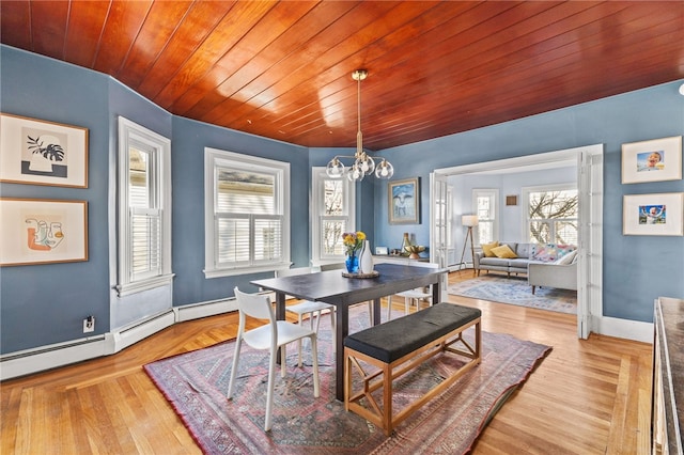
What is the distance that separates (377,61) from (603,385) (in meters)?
3.01

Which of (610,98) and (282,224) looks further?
(282,224)

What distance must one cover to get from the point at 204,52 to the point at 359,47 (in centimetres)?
119

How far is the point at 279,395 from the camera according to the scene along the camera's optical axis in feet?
7.38

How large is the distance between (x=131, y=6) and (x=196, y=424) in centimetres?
257

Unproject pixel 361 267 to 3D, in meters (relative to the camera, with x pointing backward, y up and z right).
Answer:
(-2.81, -0.36, 0.18)

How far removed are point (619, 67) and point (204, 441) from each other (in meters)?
4.12

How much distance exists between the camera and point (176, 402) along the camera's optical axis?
7.04ft

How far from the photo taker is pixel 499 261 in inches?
275

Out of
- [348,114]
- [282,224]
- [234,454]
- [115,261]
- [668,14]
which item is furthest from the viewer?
[282,224]

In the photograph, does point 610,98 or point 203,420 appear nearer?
point 203,420

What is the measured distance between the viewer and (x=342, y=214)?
17.7 ft

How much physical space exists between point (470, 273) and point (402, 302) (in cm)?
344

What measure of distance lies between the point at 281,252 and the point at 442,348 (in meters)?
2.82

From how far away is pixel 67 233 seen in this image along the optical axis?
2672 mm

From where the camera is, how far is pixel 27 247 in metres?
2.50

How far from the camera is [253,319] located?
161 inches

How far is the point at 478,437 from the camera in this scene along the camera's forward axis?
5.90ft

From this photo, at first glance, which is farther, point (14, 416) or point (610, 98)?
point (610, 98)

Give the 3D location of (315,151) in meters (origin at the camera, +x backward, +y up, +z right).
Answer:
(-5.25, 1.27, -0.44)

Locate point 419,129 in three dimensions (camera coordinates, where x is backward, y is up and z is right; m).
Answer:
(-4.44, 1.37, 1.09)

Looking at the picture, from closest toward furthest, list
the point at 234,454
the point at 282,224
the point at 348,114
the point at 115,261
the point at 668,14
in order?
the point at 234,454 → the point at 668,14 → the point at 115,261 → the point at 348,114 → the point at 282,224

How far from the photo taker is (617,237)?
3322 millimetres
